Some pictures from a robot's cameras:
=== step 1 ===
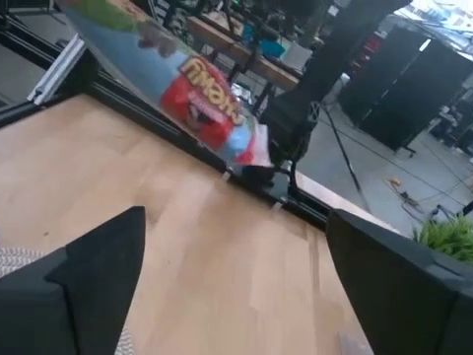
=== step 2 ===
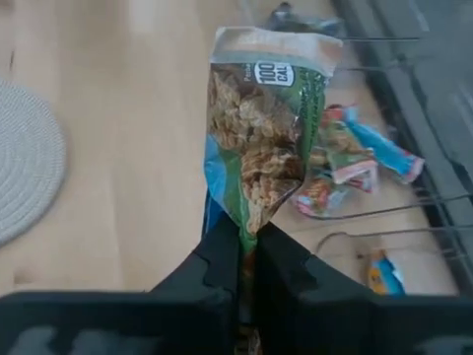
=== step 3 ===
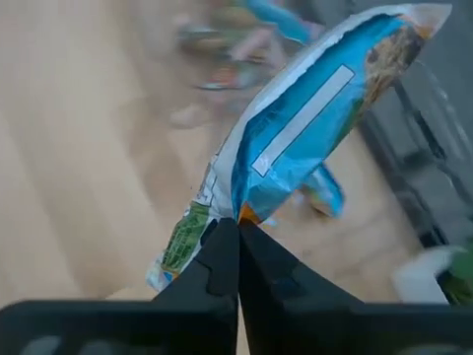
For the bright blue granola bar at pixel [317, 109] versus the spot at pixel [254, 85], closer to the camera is the bright blue granola bar at pixel [317, 109].
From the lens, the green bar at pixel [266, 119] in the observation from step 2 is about 0.09 metres away.
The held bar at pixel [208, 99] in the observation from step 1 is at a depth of 0.13 metres.
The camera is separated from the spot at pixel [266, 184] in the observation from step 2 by 0.09 metres.
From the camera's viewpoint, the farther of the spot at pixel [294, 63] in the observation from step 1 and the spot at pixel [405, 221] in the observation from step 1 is the spot at pixel [405, 221] in the observation from step 1.
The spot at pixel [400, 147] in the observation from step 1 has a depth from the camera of 5.35 metres.
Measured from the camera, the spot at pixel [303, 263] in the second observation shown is 0.07 metres away.
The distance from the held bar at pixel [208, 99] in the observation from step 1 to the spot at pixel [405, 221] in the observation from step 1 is 3.73 metres.
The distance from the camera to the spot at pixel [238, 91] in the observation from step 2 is 0.09 metres.
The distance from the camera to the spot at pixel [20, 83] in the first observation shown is 1.89 metres.
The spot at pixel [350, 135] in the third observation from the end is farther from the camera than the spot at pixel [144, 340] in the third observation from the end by 4.75 metres.
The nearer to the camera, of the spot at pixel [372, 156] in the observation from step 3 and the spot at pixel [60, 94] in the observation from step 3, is the spot at pixel [60, 94] in the observation from step 3.
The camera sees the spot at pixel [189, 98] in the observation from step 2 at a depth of 0.40 metres.
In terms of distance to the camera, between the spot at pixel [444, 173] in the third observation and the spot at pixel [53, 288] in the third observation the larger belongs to the spot at pixel [444, 173] in the third observation.
